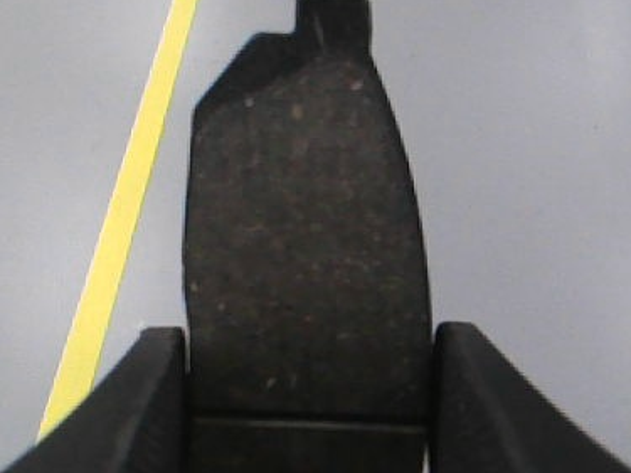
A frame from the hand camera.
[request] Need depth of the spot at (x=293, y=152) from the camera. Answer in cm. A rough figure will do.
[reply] 11 centimetres
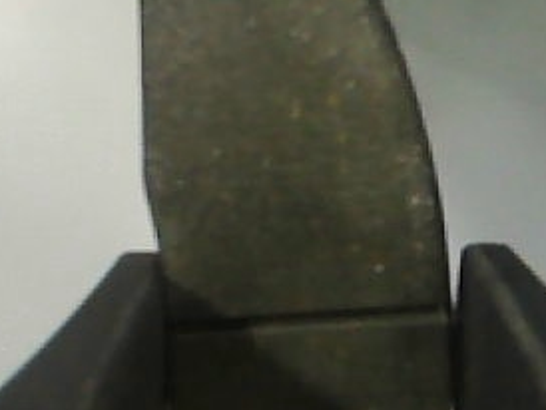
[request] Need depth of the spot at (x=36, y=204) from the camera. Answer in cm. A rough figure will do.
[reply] 115 centimetres
